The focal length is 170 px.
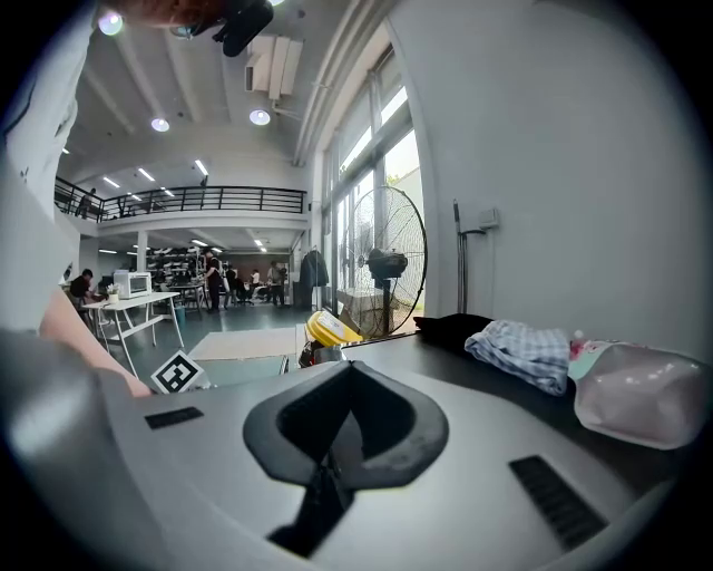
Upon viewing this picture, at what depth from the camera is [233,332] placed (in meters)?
2.578

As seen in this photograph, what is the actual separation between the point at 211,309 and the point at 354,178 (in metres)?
5.231

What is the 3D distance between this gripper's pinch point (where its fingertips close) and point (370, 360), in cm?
20.4

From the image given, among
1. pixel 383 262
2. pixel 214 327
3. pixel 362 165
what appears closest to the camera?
pixel 383 262

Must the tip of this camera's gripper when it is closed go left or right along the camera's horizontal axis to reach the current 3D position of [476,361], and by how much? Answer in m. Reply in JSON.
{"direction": "right", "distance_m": 0.225}

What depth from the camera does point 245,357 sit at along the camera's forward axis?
5.956 feet

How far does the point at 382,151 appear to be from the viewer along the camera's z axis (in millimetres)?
1906

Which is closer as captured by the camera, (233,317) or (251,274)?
(233,317)

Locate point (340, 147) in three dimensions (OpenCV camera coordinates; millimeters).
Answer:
(-346, -3349, 3582)

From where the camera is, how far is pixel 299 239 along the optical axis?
230.75 inches

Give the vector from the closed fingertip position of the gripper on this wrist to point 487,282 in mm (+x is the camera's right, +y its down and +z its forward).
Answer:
(606, -43, 532)

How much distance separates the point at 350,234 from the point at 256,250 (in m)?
4.729

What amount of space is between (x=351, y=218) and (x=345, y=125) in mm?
2952

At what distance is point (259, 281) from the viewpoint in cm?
565.2

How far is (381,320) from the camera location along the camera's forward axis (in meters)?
1.004

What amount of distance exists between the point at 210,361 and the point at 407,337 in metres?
2.389

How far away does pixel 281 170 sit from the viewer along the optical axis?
16.875 ft

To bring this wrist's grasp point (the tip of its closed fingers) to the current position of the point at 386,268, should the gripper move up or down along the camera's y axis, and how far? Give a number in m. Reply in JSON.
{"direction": "up", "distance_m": 0.119}

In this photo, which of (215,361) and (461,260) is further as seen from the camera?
(215,361)

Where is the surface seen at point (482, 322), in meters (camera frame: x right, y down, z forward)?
(0.373, 0.123, 0.409)

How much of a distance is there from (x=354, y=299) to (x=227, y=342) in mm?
2277

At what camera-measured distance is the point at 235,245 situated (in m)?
5.496

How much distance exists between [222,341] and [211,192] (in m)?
5.415

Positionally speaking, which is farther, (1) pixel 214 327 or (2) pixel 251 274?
(2) pixel 251 274

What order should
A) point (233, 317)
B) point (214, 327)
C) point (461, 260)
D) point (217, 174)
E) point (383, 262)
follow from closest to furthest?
point (461, 260), point (383, 262), point (214, 327), point (233, 317), point (217, 174)

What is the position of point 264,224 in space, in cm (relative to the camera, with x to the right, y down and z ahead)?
(-303.6, -189.3, 515.3)

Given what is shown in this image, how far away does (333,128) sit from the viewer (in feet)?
12.030
